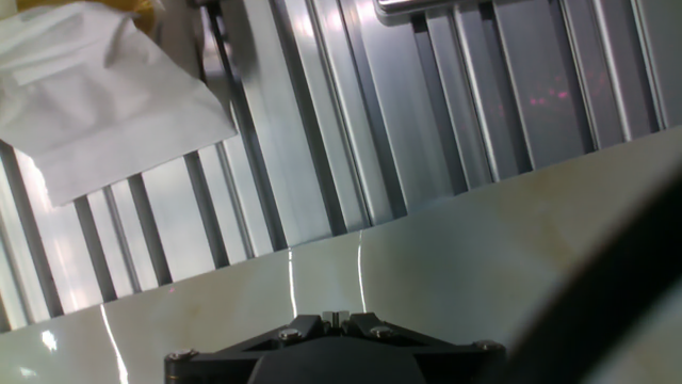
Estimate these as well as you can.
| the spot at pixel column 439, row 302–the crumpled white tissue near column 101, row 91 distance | 235 millimeters |
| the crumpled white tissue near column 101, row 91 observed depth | 274 millimeters |
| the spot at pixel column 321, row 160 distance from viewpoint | 303 millimeters |
